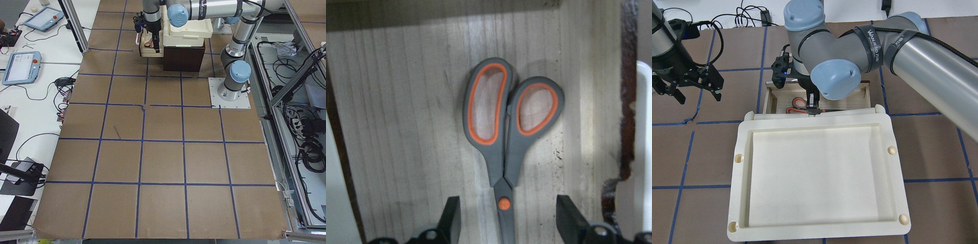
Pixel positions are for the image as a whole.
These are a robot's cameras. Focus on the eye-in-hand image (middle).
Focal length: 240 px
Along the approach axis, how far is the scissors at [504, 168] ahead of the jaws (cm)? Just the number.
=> 4.0
